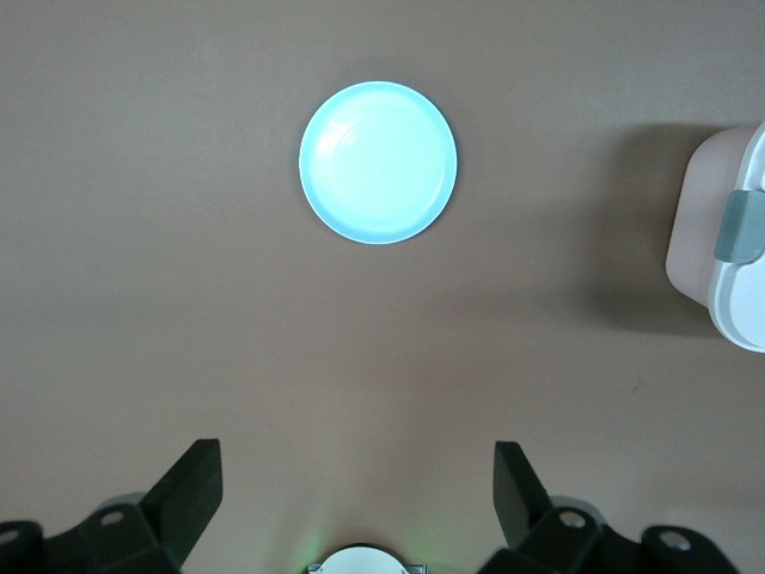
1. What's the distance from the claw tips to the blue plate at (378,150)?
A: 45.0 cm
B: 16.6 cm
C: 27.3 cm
A
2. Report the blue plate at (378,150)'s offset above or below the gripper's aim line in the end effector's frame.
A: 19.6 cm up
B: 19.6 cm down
A
